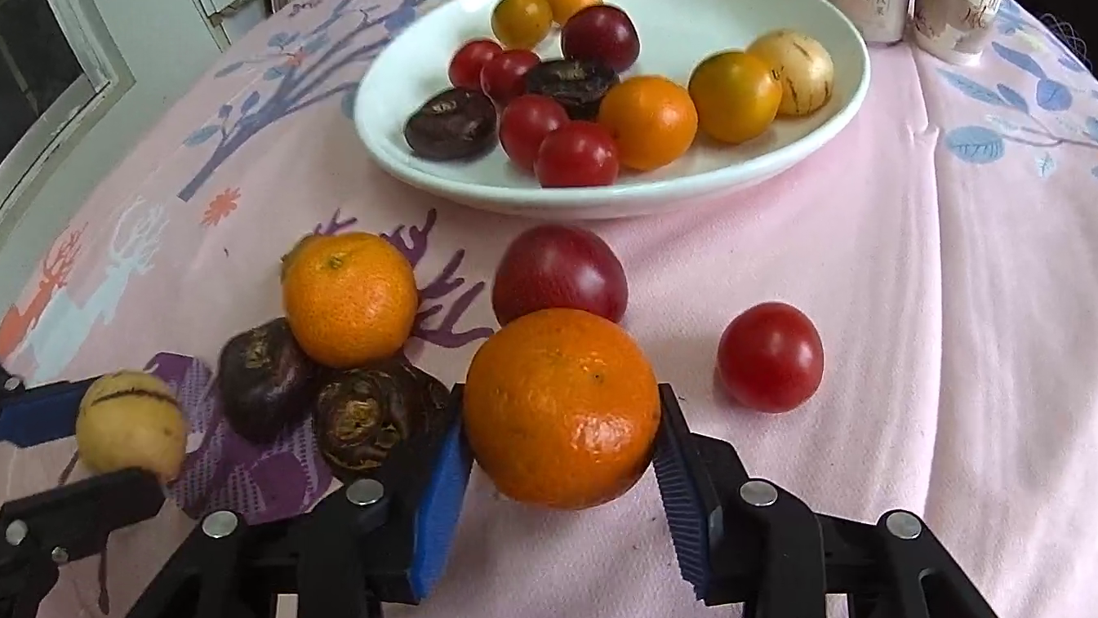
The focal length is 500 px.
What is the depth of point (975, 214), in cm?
15.7
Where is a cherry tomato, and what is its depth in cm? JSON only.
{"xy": [771, 357], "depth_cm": 12.3}
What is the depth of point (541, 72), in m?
0.212
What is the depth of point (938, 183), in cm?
17.2
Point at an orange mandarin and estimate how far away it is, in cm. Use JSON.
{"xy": [562, 409], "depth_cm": 10.2}
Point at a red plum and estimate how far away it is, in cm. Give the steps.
Position in the image: (559, 274)
Endpoints: (495, 276), (625, 273)
Span in pixels = sqrt((625 - 495)^2 + (276 - 273)^2) = 130 px
Physical span ≈ 3.7 cm
Depth = focal length * physical span / span in pixels = 500 * 3.7 / 130 = 14.2 cm
